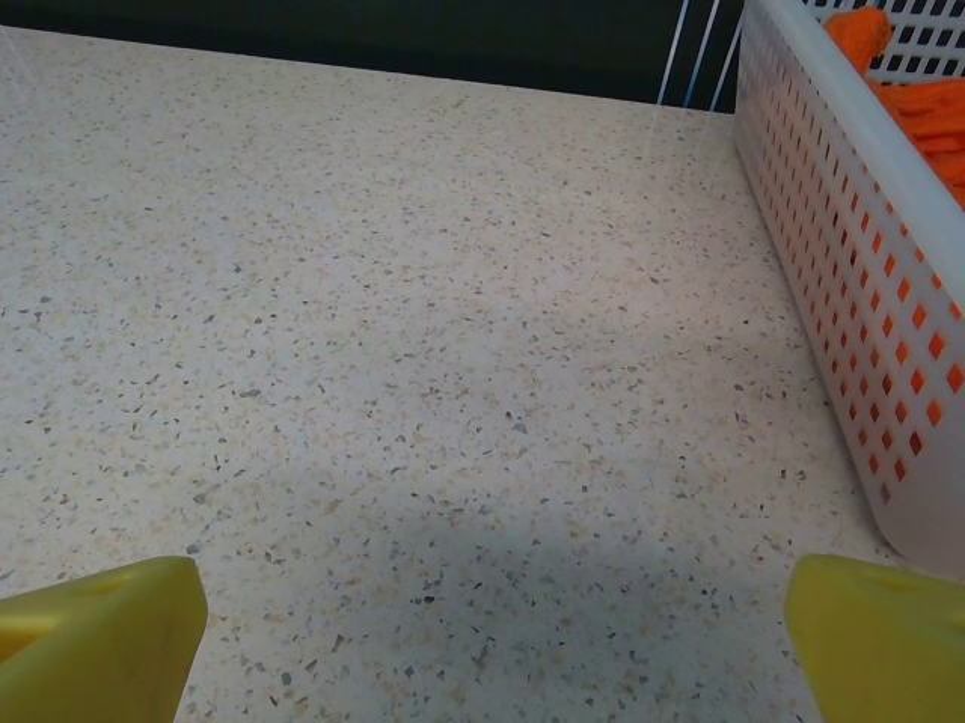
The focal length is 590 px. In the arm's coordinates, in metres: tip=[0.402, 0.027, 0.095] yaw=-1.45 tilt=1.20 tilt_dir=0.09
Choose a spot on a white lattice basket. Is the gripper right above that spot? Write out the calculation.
White lattice basket: pixel (866, 225)
Where the gripper would land: (472, 712)
Offset right in the image ≈ 0.117 m
Offset up in the image ≈ 0.115 m
Image right, in the arm's axes = (cos(yaw), sin(yaw)) = (cos(-1.45), sin(-1.45)) = (0.121, -0.993)
Image up, in the arm's axes = (-sin(yaw), cos(yaw)) = (0.993, 0.121)
Move = offset right · image right + offset up · image up = 0.117 · (0.121, -0.993) + 0.115 · (0.993, 0.121) = (0.128, -0.102) m
Target = tip + move = (0.402, 0.027) + (0.128, -0.102) = (0.530, -0.075) m
Length of the move = √(0.128² + (-0.102)²) = 0.164 m
Lined up (within 0.02 m)? 0.164 ≥ 0.02, so no
